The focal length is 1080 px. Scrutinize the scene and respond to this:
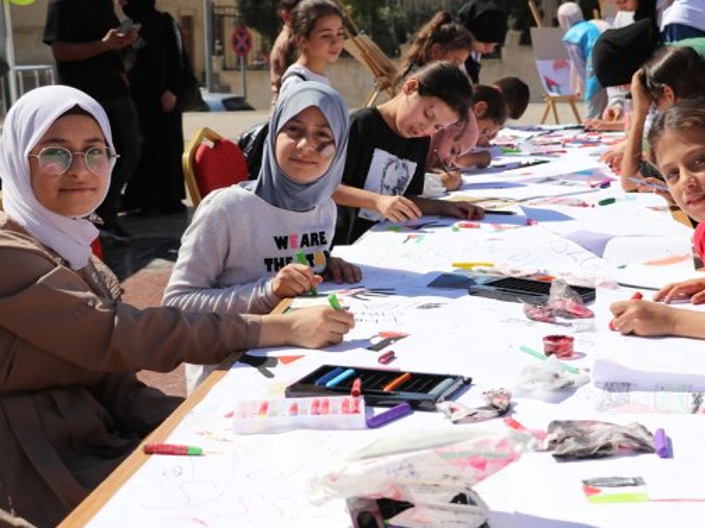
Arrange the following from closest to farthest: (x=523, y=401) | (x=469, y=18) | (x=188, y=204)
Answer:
(x=523, y=401)
(x=469, y=18)
(x=188, y=204)

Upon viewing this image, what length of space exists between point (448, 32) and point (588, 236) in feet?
8.34

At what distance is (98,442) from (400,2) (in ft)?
79.0

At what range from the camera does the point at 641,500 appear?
139cm

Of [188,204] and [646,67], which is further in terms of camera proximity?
[188,204]

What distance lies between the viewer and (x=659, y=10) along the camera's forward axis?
6.14m

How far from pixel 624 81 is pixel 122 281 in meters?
3.09

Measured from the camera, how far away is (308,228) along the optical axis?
2988mm

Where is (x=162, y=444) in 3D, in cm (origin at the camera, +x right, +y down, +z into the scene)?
(-28, 27, 163)

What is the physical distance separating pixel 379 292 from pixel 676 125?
2.62 feet

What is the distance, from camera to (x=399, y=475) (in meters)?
1.27

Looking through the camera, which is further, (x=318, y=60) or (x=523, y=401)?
(x=318, y=60)

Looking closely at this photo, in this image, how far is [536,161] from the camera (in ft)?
17.5

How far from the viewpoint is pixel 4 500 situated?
2.00 m

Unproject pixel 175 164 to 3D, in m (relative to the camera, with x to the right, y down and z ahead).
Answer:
(-1.37, -0.78, 8.48)

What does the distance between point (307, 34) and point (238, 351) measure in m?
3.66

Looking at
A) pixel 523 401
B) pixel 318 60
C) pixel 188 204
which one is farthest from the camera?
pixel 188 204

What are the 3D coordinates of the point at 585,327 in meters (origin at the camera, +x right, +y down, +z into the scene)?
(0.49, 0.13, 2.23)

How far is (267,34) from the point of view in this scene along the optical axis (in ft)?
86.2

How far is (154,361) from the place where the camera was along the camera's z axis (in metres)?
2.13

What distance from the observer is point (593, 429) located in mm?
1589

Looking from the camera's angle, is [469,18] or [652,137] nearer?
[652,137]

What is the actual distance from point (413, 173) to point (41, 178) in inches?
79.5
